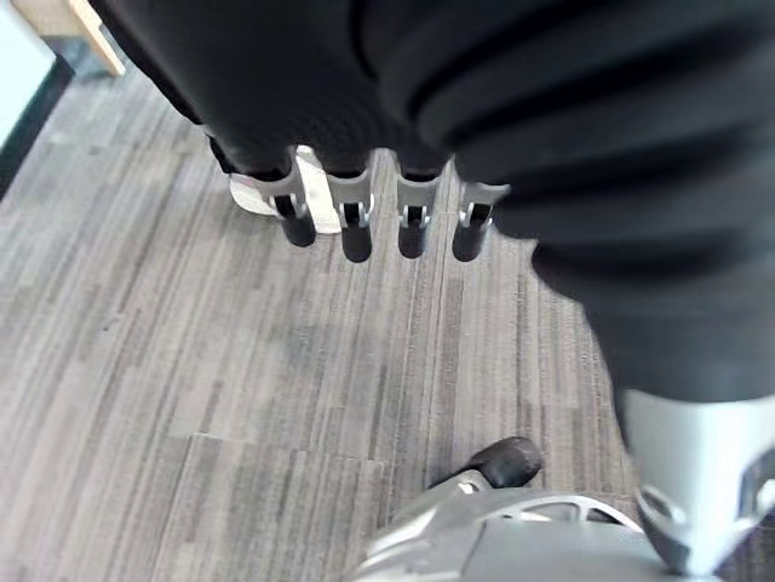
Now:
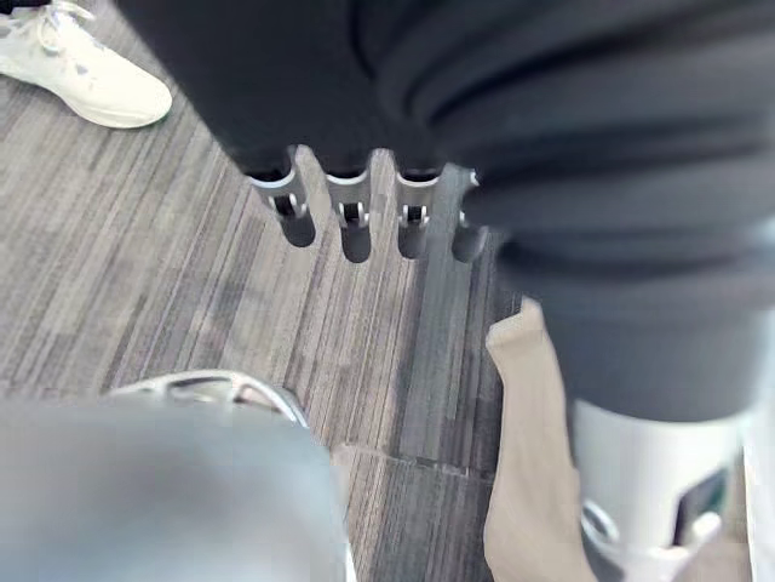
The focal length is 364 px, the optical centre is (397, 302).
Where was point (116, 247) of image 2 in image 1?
[357, 329]
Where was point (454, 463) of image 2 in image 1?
hidden
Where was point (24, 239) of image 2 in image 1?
[296, 335]
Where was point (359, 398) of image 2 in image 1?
[599, 442]
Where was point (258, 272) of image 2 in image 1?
[468, 328]
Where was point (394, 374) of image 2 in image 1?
hidden
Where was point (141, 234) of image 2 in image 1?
[371, 314]
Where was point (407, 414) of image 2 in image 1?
hidden
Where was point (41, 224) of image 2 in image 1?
[304, 322]
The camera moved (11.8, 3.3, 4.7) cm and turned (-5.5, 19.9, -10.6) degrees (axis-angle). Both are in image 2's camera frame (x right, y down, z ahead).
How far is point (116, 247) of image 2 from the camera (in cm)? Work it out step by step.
Same point in image 1: (357, 329)
Lens distortion: small
Corrected for the turn = (357, 329) rotated by (5.5, -19.9, 10.6) degrees = (217, 274)
Shift in x = 217 - 116 = 101 px
Pixels from centre = 217 - 397 = -180 px
Depth = (focal length · move right - pixels from centre · move ahead) / shift = (364 · 11.8 - (-180) · 4.7) / 101 = (4295.2 - (-846)) / 101 = 5141.2 / 101 = 50.9 cm
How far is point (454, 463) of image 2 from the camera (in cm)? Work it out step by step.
Same point in image 1: hidden, so can't triangulate
Depth ≈ 60.1 cm
